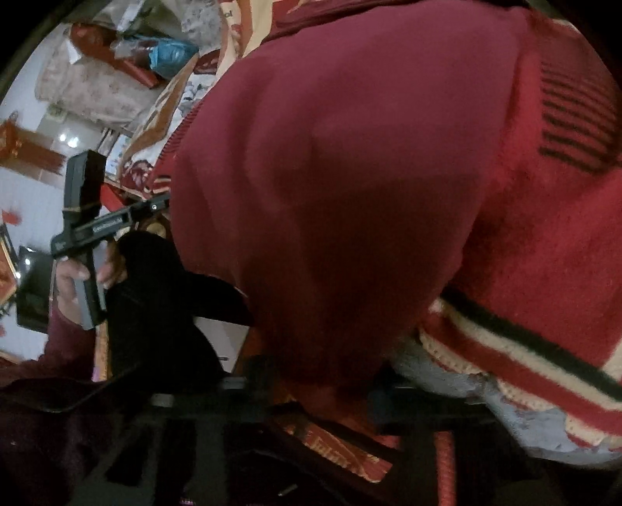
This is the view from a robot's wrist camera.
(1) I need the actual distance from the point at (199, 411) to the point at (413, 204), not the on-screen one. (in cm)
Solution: They're about 9.8 cm apart.
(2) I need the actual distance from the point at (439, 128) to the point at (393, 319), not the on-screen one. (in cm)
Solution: They're about 6.7 cm apart.
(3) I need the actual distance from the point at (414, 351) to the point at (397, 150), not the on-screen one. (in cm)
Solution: They're about 7.2 cm apart.
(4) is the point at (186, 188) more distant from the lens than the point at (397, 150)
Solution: Yes.
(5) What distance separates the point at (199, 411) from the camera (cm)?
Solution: Somewhere near 6.5 cm.
